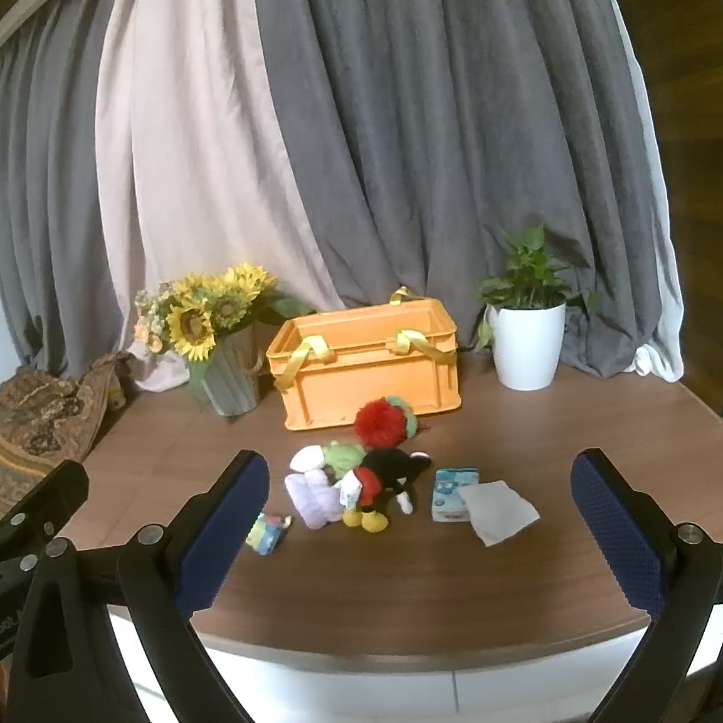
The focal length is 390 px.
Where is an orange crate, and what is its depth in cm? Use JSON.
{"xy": [367, 367], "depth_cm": 57.6}
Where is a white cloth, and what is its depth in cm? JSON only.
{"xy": [498, 511], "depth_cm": 39.3}
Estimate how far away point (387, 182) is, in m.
0.664
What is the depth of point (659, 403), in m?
0.559
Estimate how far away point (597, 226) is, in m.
0.588
